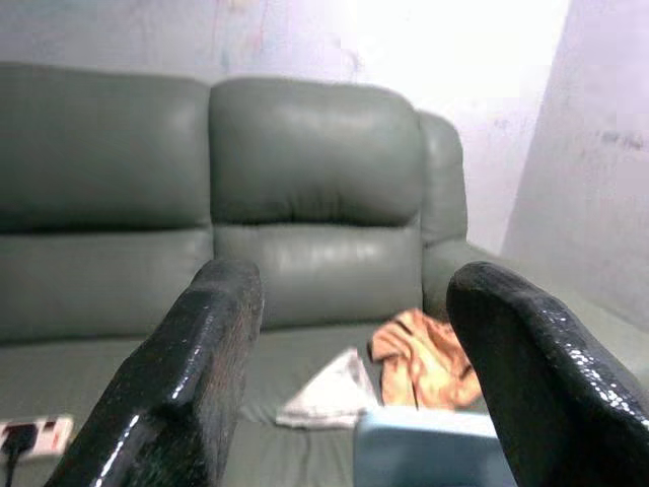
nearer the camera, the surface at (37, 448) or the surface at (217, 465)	the surface at (217, 465)
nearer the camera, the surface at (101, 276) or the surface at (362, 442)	the surface at (362, 442)
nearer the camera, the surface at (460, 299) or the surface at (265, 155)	the surface at (460, 299)
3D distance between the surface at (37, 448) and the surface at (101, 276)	36 centimetres
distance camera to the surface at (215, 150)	91 centimetres
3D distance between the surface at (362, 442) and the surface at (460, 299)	38 centimetres
